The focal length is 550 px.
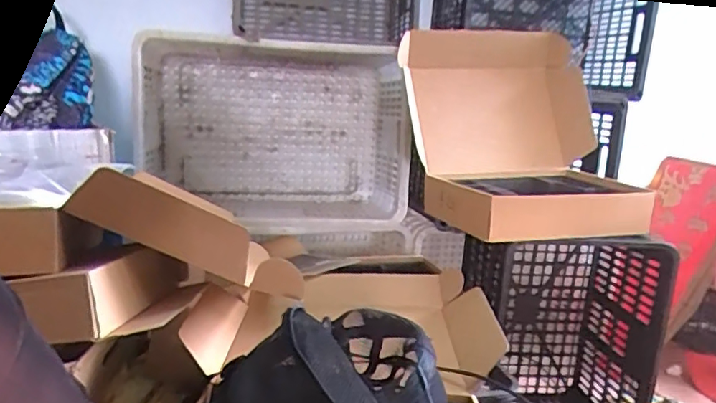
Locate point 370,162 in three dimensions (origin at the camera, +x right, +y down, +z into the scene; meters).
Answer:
(0.031, -0.097, 1.373)

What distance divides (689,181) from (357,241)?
3.090 feet

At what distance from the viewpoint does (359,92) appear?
1.280 m

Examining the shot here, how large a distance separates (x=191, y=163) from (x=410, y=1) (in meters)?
0.610

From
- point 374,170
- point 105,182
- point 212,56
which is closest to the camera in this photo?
point 105,182

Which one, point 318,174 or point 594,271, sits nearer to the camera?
point 594,271

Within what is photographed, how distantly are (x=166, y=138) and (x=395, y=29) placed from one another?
1.874 ft

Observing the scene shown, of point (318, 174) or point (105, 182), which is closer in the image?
point (105, 182)

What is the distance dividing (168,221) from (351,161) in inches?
28.68

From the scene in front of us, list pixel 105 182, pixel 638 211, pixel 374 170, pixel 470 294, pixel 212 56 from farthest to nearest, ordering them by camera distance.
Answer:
1. pixel 374 170
2. pixel 212 56
3. pixel 638 211
4. pixel 470 294
5. pixel 105 182

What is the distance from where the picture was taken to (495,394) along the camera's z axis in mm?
855

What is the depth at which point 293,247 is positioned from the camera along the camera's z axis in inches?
46.88

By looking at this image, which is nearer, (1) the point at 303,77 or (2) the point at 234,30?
(2) the point at 234,30

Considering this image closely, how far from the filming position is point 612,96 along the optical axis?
1.326m

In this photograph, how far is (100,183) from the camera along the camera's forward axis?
2.141ft

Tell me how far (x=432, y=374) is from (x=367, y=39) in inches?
31.59

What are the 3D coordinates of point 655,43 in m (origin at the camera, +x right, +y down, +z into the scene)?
(0.973, -0.517, 1.809)

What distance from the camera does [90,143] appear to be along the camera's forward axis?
94.4 centimetres

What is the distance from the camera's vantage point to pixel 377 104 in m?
1.348

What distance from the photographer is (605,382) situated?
122.4cm

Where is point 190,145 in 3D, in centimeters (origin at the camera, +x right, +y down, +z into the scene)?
(-38.5, -12.8, 127.2)

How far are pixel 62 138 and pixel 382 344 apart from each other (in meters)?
0.643

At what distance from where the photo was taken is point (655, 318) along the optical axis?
1.096m
